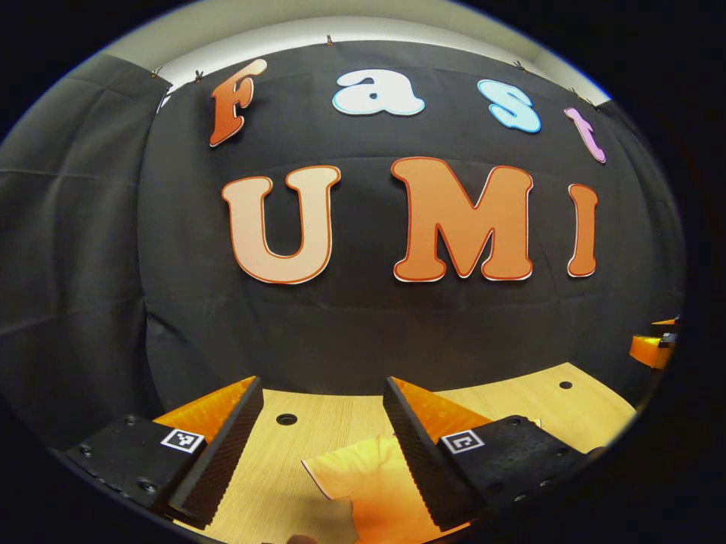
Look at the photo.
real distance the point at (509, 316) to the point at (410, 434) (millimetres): 538
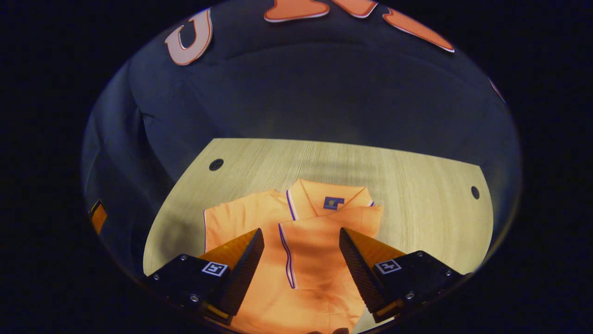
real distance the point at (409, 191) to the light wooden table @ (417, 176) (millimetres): 71
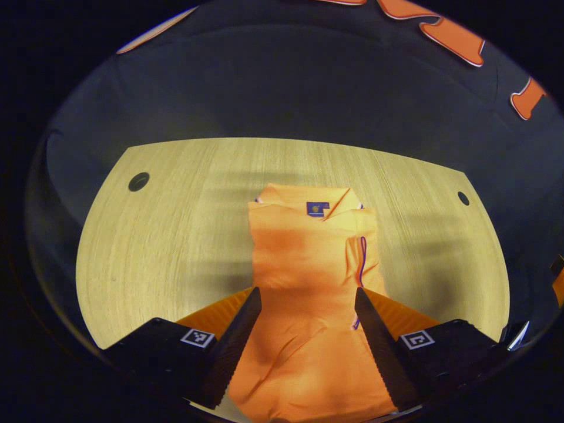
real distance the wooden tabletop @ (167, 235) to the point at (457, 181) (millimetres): 769
